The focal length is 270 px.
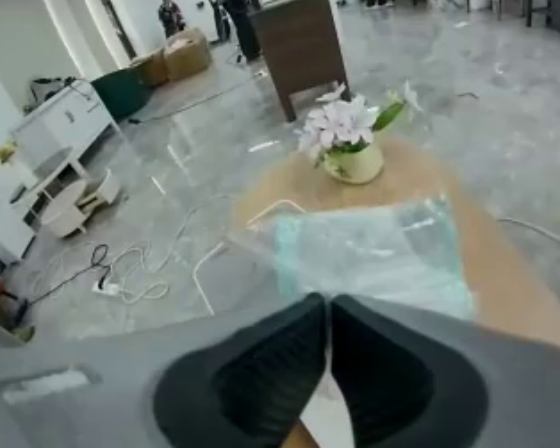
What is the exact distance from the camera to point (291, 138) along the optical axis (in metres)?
1.679

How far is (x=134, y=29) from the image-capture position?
4429mm

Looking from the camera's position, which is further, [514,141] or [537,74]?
[537,74]

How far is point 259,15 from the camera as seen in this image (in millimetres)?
1256

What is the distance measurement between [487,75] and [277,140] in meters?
1.595

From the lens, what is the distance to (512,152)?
0.940 metres

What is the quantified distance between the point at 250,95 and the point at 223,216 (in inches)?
62.20

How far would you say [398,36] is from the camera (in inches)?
92.16

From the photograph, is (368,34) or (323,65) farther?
(368,34)

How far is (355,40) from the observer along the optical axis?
2.635m

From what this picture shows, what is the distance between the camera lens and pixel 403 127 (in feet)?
4.395

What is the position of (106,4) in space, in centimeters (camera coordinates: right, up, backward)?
(-359.8, 394.0, -375.8)

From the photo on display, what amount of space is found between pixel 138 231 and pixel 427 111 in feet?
6.153

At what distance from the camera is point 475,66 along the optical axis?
1.476 meters

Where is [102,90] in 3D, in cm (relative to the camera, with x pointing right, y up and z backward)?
(-241.3, 161.7, -301.4)

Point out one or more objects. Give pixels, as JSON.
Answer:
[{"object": "crinkled packet", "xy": [373, 248]}]

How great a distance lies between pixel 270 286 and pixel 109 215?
1.870 m

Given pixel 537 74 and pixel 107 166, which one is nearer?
pixel 537 74
